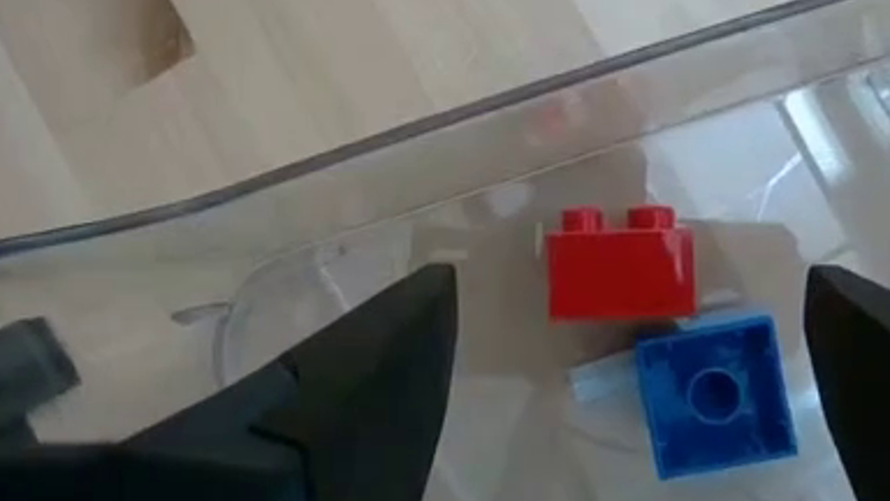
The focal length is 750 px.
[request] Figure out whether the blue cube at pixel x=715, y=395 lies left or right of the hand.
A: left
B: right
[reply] B
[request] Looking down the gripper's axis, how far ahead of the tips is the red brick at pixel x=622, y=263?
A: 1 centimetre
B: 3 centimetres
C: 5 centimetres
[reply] C
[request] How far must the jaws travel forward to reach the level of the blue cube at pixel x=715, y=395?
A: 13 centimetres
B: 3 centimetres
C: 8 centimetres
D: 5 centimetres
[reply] D
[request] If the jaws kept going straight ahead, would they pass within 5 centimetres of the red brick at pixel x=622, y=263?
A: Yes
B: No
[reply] A
